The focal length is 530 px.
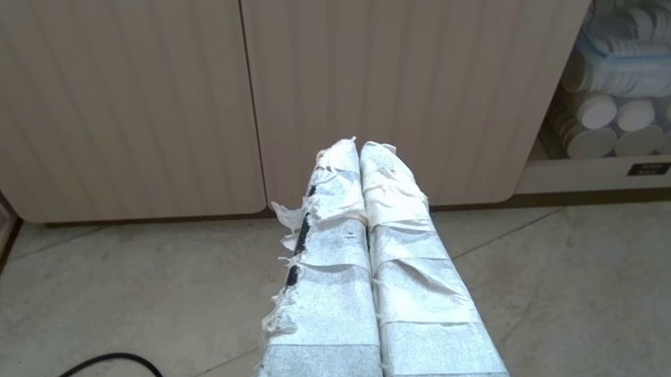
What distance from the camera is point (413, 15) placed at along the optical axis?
64.2 cm

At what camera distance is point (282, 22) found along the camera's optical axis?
0.633 m

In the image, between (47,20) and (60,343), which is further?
(60,343)

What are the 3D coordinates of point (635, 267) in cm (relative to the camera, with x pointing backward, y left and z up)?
(-91.3, -51.3, -13.6)

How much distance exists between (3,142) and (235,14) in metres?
0.412

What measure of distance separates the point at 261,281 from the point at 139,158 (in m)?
0.282

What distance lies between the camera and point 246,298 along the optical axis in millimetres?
856

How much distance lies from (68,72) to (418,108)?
0.472m

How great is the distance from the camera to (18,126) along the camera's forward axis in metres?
0.726

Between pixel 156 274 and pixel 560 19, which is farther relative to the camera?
pixel 156 274

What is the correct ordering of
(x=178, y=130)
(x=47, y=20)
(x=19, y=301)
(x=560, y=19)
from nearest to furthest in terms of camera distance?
(x=47, y=20)
(x=560, y=19)
(x=178, y=130)
(x=19, y=301)

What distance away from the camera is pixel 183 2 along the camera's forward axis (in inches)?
23.78

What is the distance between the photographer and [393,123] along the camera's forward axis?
77.5 cm

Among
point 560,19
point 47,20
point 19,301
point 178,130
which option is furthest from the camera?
point 19,301

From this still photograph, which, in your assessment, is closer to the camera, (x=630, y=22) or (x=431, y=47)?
(x=431, y=47)

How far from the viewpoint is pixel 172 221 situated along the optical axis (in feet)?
3.139

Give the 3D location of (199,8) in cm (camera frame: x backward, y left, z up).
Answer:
(-61.1, 15.8, 21.0)

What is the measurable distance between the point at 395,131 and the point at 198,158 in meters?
0.301

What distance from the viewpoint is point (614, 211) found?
0.995 m

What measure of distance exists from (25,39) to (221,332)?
1.605 feet

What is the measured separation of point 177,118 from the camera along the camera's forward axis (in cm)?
73.6

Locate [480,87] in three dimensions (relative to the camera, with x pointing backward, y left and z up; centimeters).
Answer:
(-73.8, -20.1, 14.0)

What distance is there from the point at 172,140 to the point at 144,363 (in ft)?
1.101
